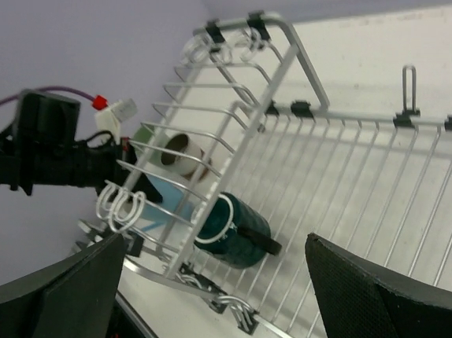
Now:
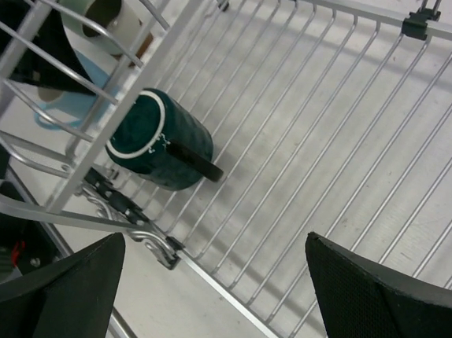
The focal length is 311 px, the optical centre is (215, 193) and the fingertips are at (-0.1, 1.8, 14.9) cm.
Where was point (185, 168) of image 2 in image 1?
[252, 247]
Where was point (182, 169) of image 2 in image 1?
[249, 248]
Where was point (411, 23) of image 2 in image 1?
[399, 120]
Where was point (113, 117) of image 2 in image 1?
[205, 210]
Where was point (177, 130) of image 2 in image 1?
[243, 217]
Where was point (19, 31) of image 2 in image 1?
[136, 165]
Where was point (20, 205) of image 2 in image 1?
[151, 272]
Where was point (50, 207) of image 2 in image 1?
[167, 274]
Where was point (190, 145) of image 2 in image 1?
[254, 227]
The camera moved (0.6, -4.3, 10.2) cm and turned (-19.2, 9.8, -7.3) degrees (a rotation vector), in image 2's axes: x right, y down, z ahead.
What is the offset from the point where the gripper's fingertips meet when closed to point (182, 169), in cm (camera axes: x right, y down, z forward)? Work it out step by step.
In image 1: (249, 248)
Lens distortion: small
Without the rotation = (249, 248) rotated by (19.2, -9.8, 7.3) degrees = (195, 143)
Parallax in y = 143 − 169 = -26 px
Pixels from centre = 143 − 193 = -50 px
Depth = (focal length × move down − pixels from centre × move ahead) ÷ parallax = (311 × (-4.3) − (-50) × 10.2) ÷ (-26) = (-1337.3 − (-510)) ÷ (-26) = -827.3 ÷ (-26) = 31.8 cm
Right of the camera = (x − centre x) × depth ÷ focal length = (182 − 215) × 31.8 ÷ 311 = -3.4 cm
Down from the camera = (y − centre y) × depth ÷ focal length = (169 − 193) × 31.8 ÷ 311 = -2.5 cm
From the fingertips = (right, down, depth) − fingertips = (-3.4, -2.5, 31.8) − (-0.1, 1.8, 14.9) = (-3.3, -4.3, 16.9) cm
Would closing now pinch that exact spot? no
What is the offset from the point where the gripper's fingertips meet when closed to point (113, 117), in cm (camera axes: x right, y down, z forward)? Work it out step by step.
In image 1: (205, 210)
Lens distortion: small
Without the rotation = (205, 210) rotated by (19.2, -9.8, 7.3) degrees = (154, 98)
Parallax in x = 154 − 113 = 41 px
Pixels from centre = 154 − 215 = -61 px
Depth = (focal length × move right − pixels from centre × move ahead) ÷ parallax = (311 × 0.6 − (-61) × 10.2) ÷ 41 = (186.6 − (-622.2)) ÷ 41 = 808.8 ÷ 41 = 19.7 cm
Right of the camera ≈ -6.6 cm
Down from the camera ≈ -4.9 cm
From the fingertips = (right, down, depth) − fingertips = (-6.6, -4.9, 19.7) − (-0.1, 1.8, 14.9) = (-6.5, -6.7, 4.8) cm
Would closing now pinch that exact spot? no
